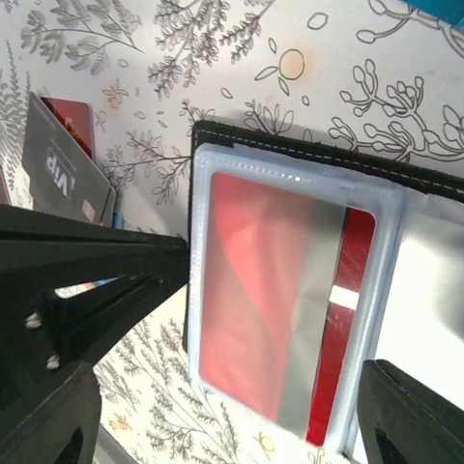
Q: Rebuilding this photo as paper cutout layers, should the black printed card at (60, 179) be placed in front of the red credit card at (341, 329)?
A: no
Q: Tallying items from right to left across the image, does the red credit card at (341, 329) get tallied before the black printed card at (60, 179)?
A: yes
Q: Scanning the photo from left to right, which object comes up first: the black printed card at (60, 179) or the red credit card at (341, 329)?
A: the black printed card
